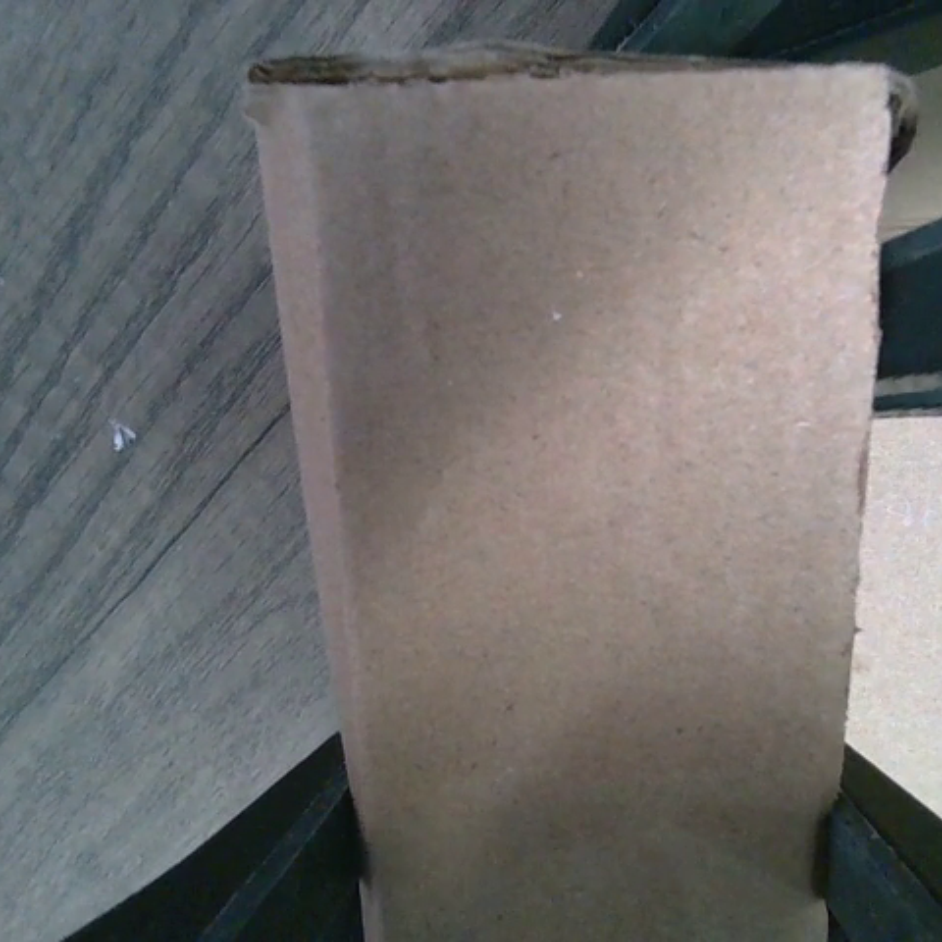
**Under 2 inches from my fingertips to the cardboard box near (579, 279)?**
No

